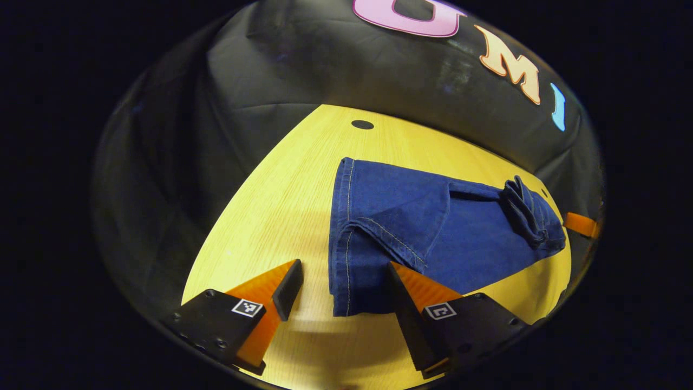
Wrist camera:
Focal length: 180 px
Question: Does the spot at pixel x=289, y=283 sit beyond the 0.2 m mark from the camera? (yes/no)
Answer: no

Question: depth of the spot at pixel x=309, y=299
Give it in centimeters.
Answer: Around 12.1 cm.

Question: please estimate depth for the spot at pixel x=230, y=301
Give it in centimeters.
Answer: Around 6.0 cm.

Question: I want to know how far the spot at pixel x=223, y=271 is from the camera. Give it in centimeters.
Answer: The spot at pixel x=223, y=271 sits about 12.0 cm away.

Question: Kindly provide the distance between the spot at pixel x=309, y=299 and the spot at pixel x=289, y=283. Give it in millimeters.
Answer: Just about 33 mm.

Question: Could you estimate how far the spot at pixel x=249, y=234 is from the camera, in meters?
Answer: About 0.151 m.

